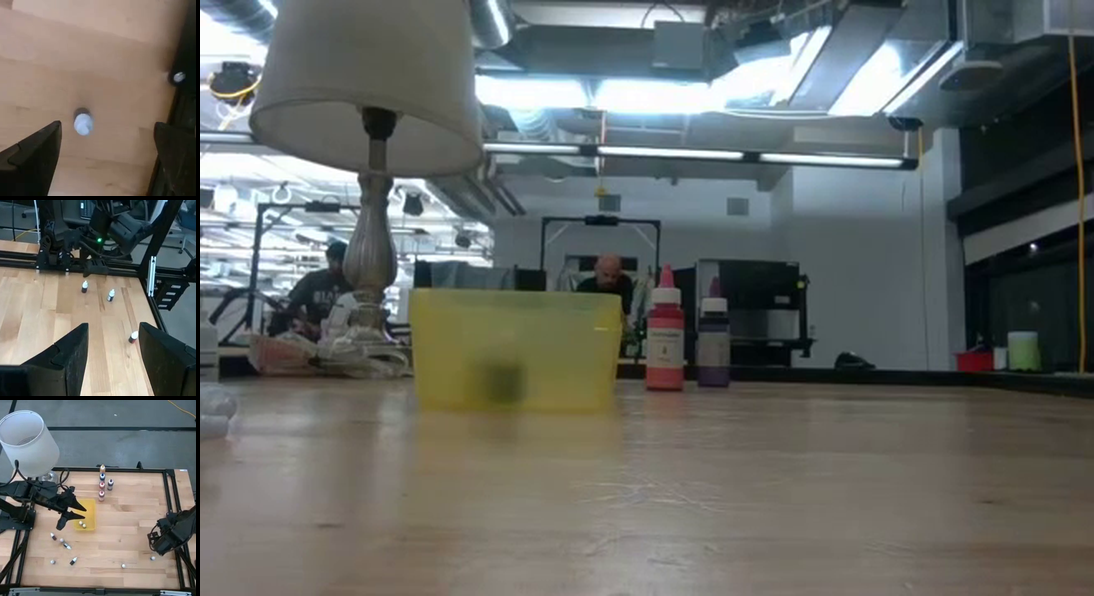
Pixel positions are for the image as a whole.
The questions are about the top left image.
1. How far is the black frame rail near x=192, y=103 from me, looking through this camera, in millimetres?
About 197 millimetres
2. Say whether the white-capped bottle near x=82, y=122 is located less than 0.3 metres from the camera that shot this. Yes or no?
Yes
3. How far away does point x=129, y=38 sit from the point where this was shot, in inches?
About 7.9 inches
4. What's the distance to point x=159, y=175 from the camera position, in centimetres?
About 21.3 centimetres
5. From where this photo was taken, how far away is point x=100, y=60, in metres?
About 0.199 metres
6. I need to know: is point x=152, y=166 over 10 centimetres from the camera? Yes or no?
Yes
